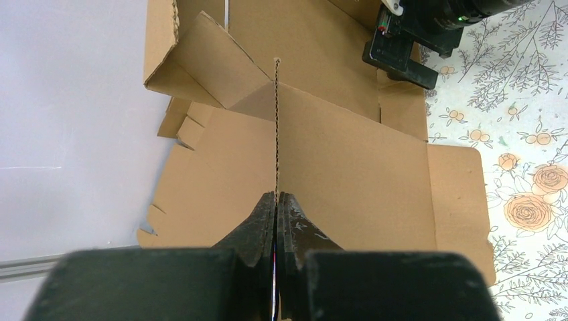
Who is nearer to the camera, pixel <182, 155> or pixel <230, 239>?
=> pixel <230, 239>
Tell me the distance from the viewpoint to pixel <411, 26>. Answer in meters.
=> 0.286
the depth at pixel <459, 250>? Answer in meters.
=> 0.321
